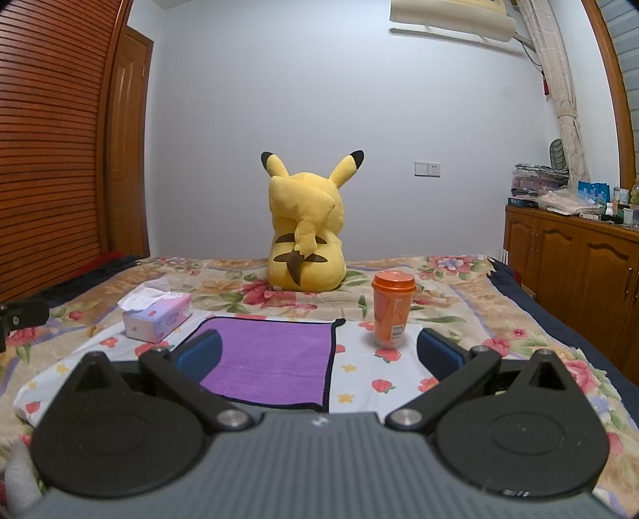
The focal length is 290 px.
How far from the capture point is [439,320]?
666 millimetres

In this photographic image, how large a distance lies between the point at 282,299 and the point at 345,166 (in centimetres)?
47.6

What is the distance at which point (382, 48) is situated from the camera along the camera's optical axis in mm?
1564

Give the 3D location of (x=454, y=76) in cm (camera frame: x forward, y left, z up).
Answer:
(156.2, -90.0, 125.1)

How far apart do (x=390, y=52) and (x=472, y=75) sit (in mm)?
593

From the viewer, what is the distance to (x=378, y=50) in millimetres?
1571

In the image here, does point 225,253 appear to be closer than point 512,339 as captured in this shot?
No

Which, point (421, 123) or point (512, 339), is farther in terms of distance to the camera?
point (421, 123)

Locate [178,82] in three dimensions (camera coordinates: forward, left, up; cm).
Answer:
(169.4, 104.5, 130.7)

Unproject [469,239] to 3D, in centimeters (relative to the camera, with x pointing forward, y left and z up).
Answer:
(182.9, -100.0, 14.8)

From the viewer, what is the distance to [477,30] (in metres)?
1.360

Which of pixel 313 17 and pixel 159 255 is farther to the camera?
pixel 159 255

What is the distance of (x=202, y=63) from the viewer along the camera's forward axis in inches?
65.00

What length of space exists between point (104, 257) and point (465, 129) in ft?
6.900

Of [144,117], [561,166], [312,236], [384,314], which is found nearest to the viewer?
[384,314]

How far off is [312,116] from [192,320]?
1538 mm

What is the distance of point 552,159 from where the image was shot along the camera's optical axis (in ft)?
5.073

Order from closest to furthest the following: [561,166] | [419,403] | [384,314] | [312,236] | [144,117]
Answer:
[419,403], [384,314], [312,236], [561,166], [144,117]

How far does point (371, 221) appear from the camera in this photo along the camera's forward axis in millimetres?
1862

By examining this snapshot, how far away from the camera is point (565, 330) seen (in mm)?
546

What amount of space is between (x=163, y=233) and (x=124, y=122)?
2.919 ft

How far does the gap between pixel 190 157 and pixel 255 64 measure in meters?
0.785

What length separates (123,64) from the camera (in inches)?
53.36
